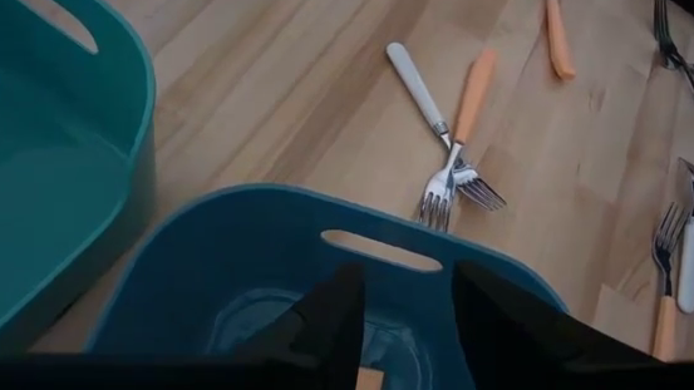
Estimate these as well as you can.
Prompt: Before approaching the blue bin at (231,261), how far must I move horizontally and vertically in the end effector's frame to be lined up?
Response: Left: 8.5 cm; down: 4.0 cm

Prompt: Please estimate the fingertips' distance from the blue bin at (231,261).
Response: About 13.0 cm

